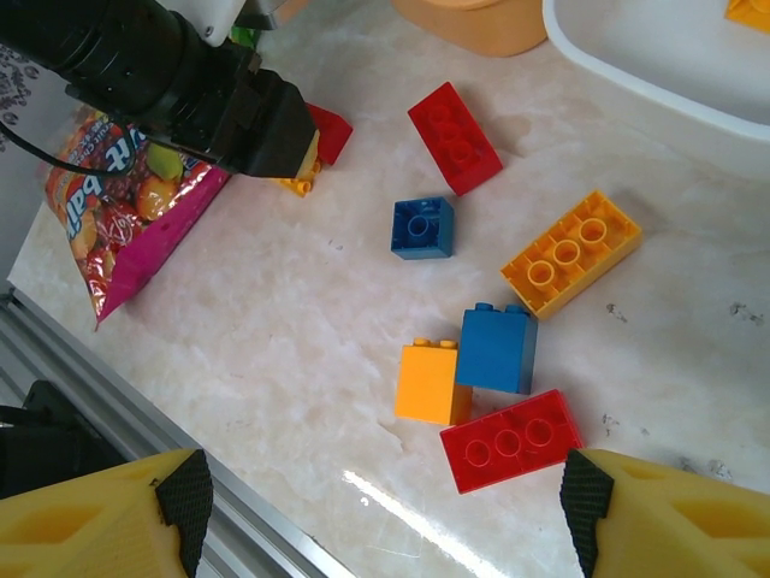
In the direction the fingers point, how far is the red lego at (510, 438) ahead of the jaws?
A) 17.4 centimetres
B) 10.7 centimetres
B) 10.7 centimetres
find the forward offset of the yellow lego at (426, 381) from the fingertips along the gripper's axis
A) 24.9 centimetres
B) 13.3 centimetres
B) 13.3 centimetres
How far do I shift left or right to line up with the yellow lego at (426, 381)?
A) right by 2.1 centimetres
B) left by 2.1 centimetres
A) right by 2.1 centimetres
Left or right of the gripper: the red lego at (510, 438)?
A) left
B) right
B) right
The gripper needs to line up with the blue lego at (495, 347); what side-to-side move does that take?
A) right by 5.4 centimetres
B) left by 5.4 centimetres
A) right by 5.4 centimetres
How much farther forward along the tool axis is the blue lego at (495, 347) than the fingertips?
A) 29.0 centimetres
B) 43.4 centimetres
C) 19.3 centimetres
D) 12.9 centimetres
D) 12.9 centimetres
